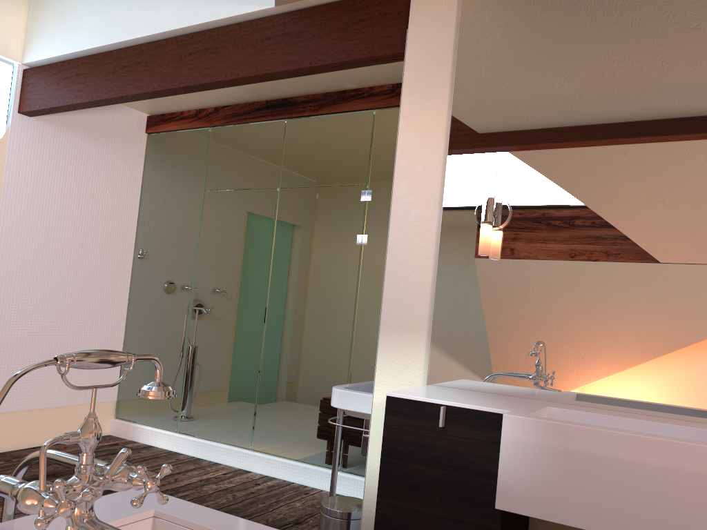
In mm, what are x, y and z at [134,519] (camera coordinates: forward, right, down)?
(1274, -457, 479)

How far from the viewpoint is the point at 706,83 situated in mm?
1968

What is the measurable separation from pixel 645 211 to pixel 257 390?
278 cm

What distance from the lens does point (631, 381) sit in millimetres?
1991

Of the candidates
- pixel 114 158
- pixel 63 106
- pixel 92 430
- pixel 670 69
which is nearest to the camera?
pixel 92 430

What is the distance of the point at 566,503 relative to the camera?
5.44 ft

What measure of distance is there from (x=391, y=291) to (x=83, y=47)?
2587mm

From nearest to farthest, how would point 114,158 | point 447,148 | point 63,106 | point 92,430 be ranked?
point 92,430, point 447,148, point 63,106, point 114,158

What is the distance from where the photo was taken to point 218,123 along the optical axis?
4.45 meters

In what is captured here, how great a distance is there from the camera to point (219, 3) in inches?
124

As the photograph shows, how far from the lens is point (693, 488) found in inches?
59.5

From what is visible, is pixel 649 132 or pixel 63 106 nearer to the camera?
pixel 649 132

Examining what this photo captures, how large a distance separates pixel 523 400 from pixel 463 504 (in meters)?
0.42

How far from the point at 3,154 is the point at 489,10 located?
314 cm

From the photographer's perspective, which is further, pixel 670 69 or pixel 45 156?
pixel 45 156

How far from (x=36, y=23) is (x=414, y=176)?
2.99m

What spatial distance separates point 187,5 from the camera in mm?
3261

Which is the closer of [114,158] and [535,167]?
[535,167]

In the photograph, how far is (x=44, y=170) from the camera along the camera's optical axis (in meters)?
4.12

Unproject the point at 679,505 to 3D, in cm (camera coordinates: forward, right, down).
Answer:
(152, 81, 54)

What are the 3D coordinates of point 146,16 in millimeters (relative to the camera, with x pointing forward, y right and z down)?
(3411, -1153, -1520)

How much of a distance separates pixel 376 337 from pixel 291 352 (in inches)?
24.9

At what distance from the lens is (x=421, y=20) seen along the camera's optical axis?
2547mm
